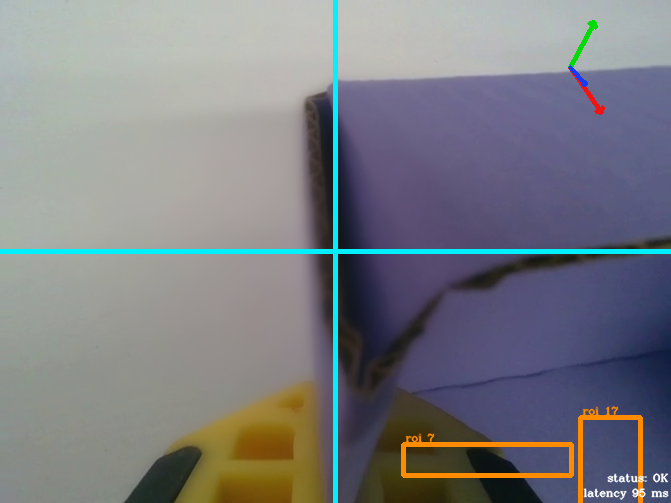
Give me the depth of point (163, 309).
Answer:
16.6 centimeters
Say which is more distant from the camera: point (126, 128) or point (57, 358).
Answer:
point (126, 128)
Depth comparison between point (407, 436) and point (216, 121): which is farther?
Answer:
point (216, 121)
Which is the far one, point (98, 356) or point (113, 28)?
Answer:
point (113, 28)
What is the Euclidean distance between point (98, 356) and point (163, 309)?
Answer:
2.9 centimeters
